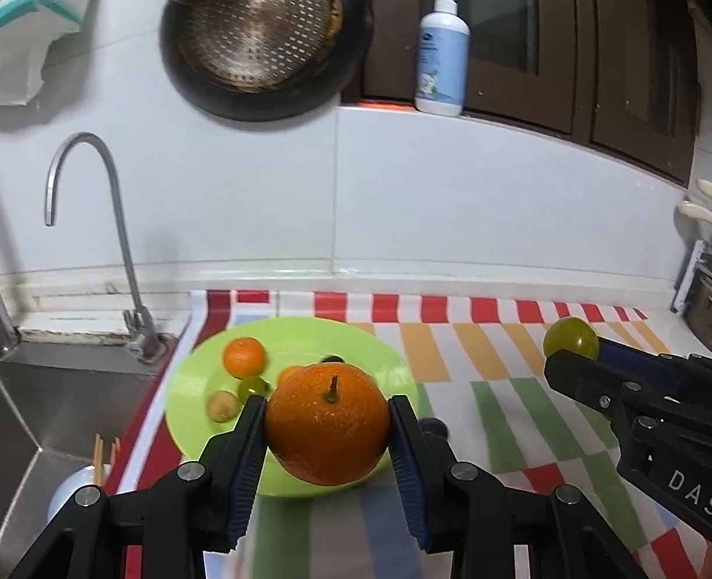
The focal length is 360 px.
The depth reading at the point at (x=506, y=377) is 35.3 centimetres.
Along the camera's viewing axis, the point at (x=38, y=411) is 26.3 centimetres out.
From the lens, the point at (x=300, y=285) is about 43.6 centimetres away.
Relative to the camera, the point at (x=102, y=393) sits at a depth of 30.5 centimetres.
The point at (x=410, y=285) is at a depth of 45.5 centimetres.
